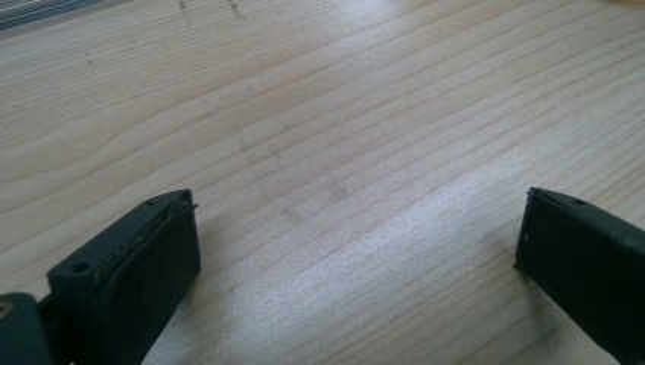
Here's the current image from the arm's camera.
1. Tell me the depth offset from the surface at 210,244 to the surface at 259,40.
3.8 centimeters.
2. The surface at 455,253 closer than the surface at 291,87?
Yes.
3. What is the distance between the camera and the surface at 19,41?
13.8 centimeters.
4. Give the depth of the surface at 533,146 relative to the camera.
11.4 centimeters.
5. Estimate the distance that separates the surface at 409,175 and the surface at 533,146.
4.5 centimeters.
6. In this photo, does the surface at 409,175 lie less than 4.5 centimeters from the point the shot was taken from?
No.
